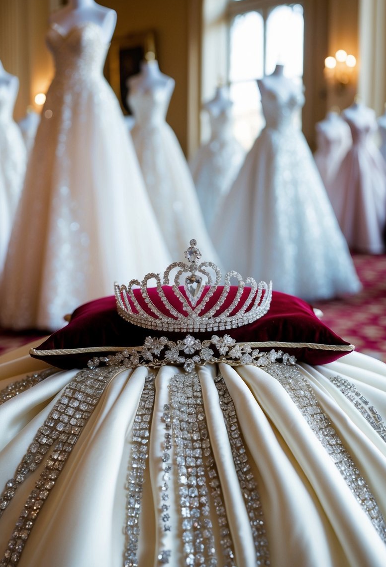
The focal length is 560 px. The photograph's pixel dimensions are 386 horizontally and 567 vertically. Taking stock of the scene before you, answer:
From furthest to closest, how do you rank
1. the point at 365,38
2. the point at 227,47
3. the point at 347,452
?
the point at 227,47, the point at 365,38, the point at 347,452

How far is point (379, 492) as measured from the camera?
3.25 ft

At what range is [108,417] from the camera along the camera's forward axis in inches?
40.6

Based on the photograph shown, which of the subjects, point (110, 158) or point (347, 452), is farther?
point (110, 158)

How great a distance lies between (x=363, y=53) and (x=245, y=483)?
26.0 ft

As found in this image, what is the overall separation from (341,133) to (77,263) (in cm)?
600

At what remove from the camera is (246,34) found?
9522 millimetres

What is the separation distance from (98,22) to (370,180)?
4777 millimetres

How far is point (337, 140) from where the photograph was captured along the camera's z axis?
7.78 meters

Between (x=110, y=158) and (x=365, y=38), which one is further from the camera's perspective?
(x=365, y=38)

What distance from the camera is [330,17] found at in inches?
311

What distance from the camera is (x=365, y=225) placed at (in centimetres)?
669

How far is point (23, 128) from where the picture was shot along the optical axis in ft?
20.4

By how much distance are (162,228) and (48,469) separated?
336cm

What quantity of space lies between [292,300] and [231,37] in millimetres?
9253

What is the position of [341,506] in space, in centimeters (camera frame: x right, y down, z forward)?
(23, 35, 89)

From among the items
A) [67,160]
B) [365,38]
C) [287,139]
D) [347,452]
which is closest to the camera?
[347,452]

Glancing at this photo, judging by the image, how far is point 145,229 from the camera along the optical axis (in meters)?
3.08

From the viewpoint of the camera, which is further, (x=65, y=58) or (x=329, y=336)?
(x=65, y=58)

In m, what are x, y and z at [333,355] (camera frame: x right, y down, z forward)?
(0.32, 0.16, 1.26)

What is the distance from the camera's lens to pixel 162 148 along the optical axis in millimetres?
4643

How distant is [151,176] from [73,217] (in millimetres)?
1846

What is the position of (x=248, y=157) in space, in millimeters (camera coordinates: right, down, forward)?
(397, -891, 3975)
